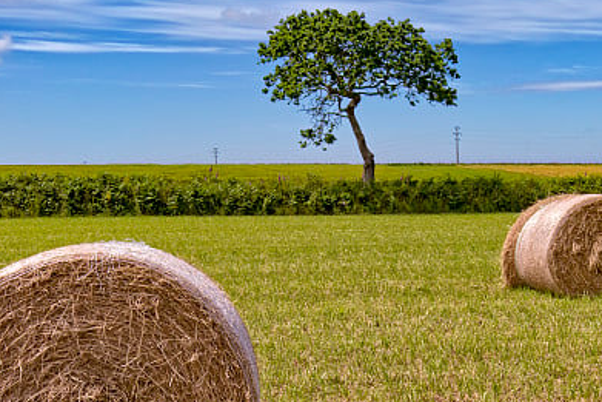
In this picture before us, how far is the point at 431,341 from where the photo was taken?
1044 centimetres

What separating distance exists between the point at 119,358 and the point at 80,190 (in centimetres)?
3687

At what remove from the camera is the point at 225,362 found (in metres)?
5.82

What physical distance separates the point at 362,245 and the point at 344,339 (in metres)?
12.6

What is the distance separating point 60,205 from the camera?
41336 millimetres

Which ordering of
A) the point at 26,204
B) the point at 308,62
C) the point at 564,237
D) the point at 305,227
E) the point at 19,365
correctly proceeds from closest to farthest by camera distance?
1. the point at 19,365
2. the point at 564,237
3. the point at 305,227
4. the point at 26,204
5. the point at 308,62

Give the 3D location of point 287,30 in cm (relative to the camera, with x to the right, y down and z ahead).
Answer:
(-76, -1011, 5566)

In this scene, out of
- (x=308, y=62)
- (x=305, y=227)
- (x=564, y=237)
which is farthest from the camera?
(x=308, y=62)

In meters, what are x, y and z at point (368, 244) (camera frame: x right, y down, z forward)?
(1.75, 1.11, 23.84)

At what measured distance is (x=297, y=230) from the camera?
1198 inches

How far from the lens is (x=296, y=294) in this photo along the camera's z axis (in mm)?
14809

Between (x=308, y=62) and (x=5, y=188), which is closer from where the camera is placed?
(x=5, y=188)

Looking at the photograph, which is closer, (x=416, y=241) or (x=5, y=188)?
(x=416, y=241)

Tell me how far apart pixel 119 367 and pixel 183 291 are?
60 cm

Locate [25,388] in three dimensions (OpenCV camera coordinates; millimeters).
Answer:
(-1661, 1143, 5840)

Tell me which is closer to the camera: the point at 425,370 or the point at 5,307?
the point at 5,307

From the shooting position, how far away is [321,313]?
504 inches

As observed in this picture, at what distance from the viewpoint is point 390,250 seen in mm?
22037

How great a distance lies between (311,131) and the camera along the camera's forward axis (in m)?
54.9

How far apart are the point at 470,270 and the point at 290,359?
326 inches

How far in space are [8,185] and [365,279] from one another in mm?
28566

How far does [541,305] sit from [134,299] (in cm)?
850

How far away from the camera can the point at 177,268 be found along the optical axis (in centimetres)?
618
